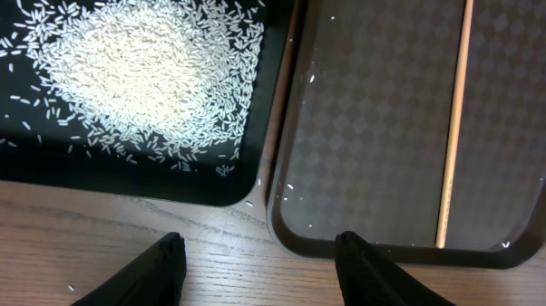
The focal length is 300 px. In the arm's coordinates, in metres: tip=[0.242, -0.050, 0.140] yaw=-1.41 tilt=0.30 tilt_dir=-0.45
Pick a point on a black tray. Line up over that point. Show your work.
Black tray: pixel (44, 166)
Spot straight below the gripper: (225, 147)
Offset right in the picture ≈ -0.130 m
Offset up in the picture ≈ -0.008 m
Picture right, in the arm's axes = (cos(yaw), sin(yaw)) = (cos(-1.41), sin(-1.41)) = (0.160, -0.987)
Picture up, in the arm's axes = (-sin(yaw), cos(yaw)) = (0.987, 0.160)
Move = offset right · picture right + offset up · picture up = -0.130 · (0.160, -0.987) + (-0.008) · (0.987, 0.160) = (-0.029, 0.127) m
Goal = tip + move = (0.242, -0.050) + (-0.029, 0.127) = (0.213, 0.077) m
Distance to move = √((-0.029)² + 0.127²) = 0.130 m
Lined up before the move (within 0.02 m)? 0.130 ≥ 0.02, so no
